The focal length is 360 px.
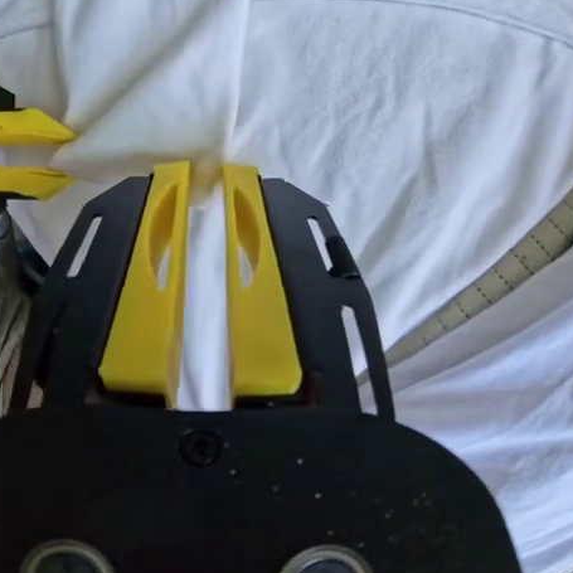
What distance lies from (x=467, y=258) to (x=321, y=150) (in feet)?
0.35

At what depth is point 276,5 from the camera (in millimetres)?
163

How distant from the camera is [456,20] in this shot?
15.3 cm

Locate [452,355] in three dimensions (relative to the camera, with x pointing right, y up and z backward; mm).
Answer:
(107, -49, -226)

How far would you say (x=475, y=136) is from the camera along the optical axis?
175 millimetres

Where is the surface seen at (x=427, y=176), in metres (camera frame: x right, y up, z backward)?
(0.079, 0.055, -0.186)

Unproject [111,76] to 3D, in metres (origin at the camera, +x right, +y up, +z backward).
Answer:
(-0.115, 0.136, -0.188)

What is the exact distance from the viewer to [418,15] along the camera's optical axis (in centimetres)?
15.5

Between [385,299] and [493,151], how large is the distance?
103mm

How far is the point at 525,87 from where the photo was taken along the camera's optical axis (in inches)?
6.37

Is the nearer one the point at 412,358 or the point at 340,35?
the point at 340,35

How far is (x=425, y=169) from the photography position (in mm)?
184

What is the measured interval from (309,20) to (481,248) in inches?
6.47

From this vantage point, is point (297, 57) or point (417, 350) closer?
point (297, 57)

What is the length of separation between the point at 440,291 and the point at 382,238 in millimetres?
50

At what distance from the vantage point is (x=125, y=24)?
0.573 ft

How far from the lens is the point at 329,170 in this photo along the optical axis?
191 millimetres

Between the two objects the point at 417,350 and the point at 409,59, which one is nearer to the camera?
the point at 409,59

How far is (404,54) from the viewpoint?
164mm

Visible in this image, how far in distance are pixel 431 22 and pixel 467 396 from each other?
8.67 inches

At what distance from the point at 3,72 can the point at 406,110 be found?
0.33 meters
